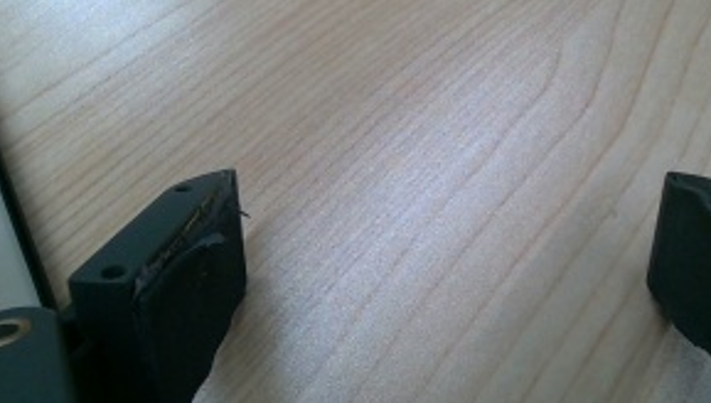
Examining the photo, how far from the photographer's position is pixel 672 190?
80 millimetres

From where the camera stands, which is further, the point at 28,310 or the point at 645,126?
the point at 645,126

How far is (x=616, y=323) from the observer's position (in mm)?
95

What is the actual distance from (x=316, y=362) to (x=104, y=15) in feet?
0.334

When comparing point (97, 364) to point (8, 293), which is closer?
point (97, 364)

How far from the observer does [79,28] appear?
0.136 metres

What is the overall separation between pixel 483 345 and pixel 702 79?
0.081 m

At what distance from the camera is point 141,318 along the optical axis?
0.064m

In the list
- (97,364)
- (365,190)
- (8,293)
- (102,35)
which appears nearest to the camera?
(97,364)

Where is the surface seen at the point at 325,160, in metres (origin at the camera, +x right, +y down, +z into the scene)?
(-0.006, -0.009, 0.114)

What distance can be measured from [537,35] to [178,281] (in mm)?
100

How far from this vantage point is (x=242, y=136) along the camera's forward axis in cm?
11.9

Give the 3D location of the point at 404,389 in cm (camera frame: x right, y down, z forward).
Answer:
(0.9, 3.3, 9.3)

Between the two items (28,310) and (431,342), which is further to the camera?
(431,342)

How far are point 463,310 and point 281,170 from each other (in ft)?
0.155

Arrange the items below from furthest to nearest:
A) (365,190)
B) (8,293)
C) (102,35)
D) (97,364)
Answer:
(102,35), (365,190), (8,293), (97,364)

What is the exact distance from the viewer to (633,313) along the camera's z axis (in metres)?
0.096

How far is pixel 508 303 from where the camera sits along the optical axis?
98 millimetres

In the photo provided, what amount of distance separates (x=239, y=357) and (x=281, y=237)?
2.4cm

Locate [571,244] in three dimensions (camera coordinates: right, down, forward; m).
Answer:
(0.043, 0.008, 0.102)

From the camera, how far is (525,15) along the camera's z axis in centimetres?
12.8

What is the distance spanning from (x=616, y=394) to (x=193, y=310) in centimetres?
7.2

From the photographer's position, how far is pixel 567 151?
11.1cm
